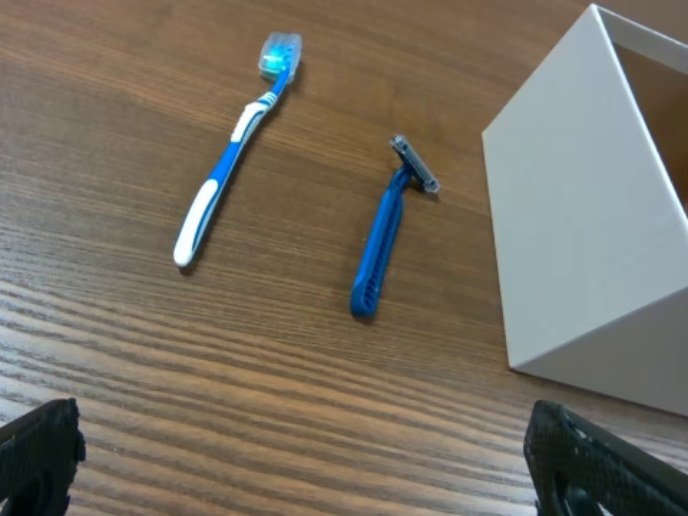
How far is the blue razor at (x=370, y=277) from the end of the gripper fingers?
Approx. 0.142 meters.
Operator question: how far should I jog the arm left/right and up/down to center on the blue-and-white toothbrush at (x=281, y=50)?
0.016 meters to the left, 0.061 meters up.
